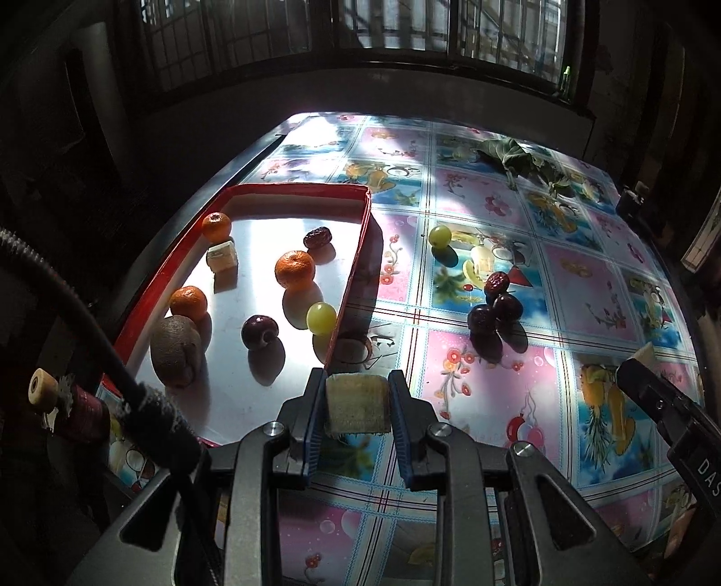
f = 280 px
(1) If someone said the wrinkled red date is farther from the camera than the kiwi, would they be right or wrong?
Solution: Right.
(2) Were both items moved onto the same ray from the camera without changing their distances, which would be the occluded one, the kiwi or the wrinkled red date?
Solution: The wrinkled red date.
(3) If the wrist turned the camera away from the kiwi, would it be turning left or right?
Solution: Right.
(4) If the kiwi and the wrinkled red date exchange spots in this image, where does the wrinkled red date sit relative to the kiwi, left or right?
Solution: Left.
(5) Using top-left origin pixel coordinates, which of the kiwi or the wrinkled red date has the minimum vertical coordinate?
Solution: The wrinkled red date.
